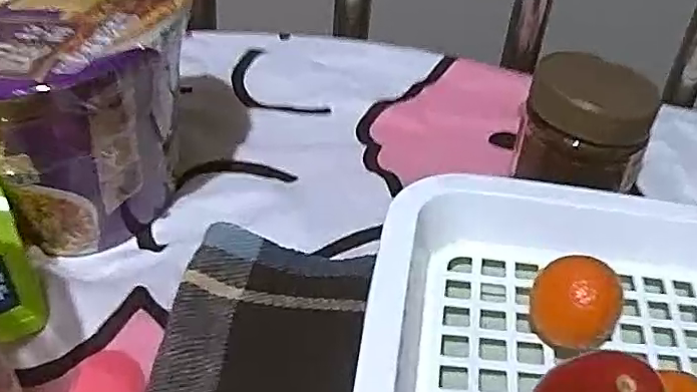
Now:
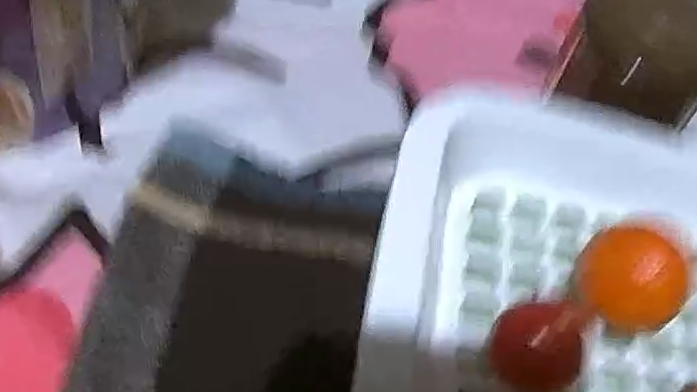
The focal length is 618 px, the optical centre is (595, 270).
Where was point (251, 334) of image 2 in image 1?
[282, 372]
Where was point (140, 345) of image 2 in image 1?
[197, 384]
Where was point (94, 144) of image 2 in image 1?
[149, 243]
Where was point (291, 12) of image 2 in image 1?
[297, 133]
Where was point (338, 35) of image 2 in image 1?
[337, 149]
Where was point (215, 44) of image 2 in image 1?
[238, 163]
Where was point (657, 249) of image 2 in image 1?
[588, 278]
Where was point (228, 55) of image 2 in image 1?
[249, 170]
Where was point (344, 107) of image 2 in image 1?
[345, 201]
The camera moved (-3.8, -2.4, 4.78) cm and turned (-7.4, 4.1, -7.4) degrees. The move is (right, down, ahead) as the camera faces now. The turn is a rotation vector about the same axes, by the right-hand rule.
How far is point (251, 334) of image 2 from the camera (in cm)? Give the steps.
Match in image 1: (282, 372)
Lens distortion: too large to triangulate
Estimated depth ≈ 16.4 cm
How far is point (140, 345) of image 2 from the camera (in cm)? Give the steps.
Match in image 1: (197, 384)
Lens distortion: too large to triangulate
Estimated depth ≈ 14.2 cm
